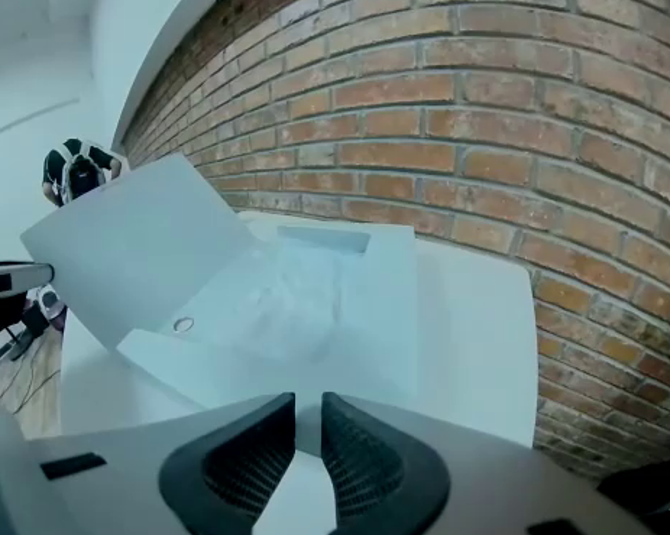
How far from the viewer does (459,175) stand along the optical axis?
34.2 cm

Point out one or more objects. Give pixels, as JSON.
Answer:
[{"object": "raised cover", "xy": [142, 262]}, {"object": "back sheet", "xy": [291, 527]}, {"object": "snap button", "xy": [184, 323]}]

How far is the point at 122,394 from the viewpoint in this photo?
5.85 inches

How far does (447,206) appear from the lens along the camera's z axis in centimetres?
37.7

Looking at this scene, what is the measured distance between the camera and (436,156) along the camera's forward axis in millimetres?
352

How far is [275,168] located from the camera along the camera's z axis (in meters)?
0.574

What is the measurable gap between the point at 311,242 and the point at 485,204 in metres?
0.303

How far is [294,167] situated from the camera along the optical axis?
0.537 meters

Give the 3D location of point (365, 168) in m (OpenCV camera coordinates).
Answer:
(0.065, -0.204, 0.436)

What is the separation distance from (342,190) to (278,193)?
22.0 cm

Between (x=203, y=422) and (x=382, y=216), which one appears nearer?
(x=203, y=422)

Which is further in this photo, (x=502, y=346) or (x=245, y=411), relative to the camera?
(x=502, y=346)

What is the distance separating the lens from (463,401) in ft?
0.529

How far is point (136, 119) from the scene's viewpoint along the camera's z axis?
106.0 cm

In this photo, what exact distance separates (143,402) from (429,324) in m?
0.331

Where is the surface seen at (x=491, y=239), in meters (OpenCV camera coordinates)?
(0.278, -0.054, 0.353)

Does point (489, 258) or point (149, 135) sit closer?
point (489, 258)

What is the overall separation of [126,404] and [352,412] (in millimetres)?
247
